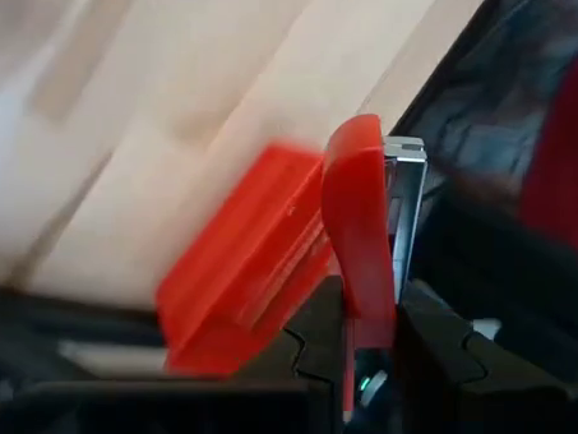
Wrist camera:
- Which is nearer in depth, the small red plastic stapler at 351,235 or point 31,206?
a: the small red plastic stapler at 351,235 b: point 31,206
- a: the small red plastic stapler at 351,235
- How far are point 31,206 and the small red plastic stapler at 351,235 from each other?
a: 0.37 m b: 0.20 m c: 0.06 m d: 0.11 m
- b: 0.20 m
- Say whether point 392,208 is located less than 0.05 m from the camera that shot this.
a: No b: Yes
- a: No
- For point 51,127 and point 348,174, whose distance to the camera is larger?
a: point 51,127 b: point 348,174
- a: point 51,127
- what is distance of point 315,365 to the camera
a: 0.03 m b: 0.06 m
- b: 0.06 m
